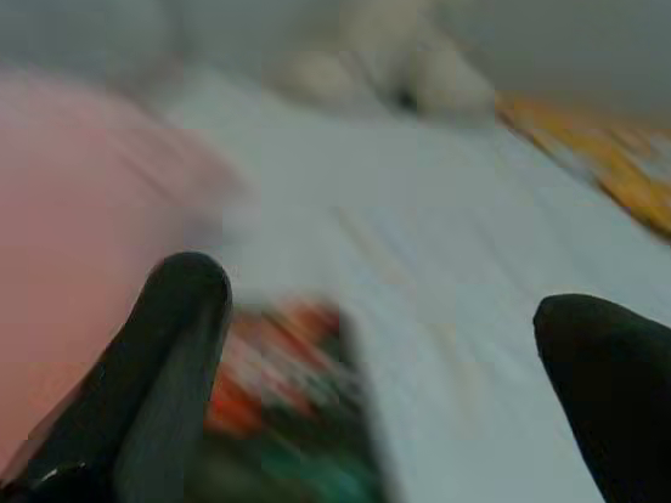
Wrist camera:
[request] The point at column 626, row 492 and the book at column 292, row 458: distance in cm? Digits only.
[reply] 19.2
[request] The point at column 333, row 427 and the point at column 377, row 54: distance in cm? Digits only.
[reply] 93.4
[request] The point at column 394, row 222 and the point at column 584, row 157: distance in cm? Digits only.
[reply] 60.8
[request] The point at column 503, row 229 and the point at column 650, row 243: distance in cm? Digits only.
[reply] 22.2
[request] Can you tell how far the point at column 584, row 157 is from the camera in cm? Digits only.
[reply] 96.6
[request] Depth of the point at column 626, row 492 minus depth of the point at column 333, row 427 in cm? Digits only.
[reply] -19.2
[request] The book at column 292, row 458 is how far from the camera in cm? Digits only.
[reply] 24.2
